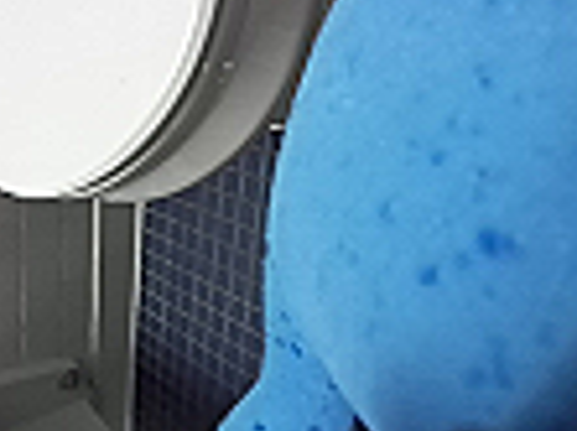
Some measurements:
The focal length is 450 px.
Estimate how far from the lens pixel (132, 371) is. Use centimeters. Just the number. 125.1
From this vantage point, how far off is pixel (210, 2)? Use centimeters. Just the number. 25.0
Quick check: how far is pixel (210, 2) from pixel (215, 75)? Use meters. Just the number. 0.048
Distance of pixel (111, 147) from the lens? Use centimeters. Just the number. 33.0
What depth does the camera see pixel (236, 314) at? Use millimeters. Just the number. 961
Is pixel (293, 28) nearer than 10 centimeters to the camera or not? no
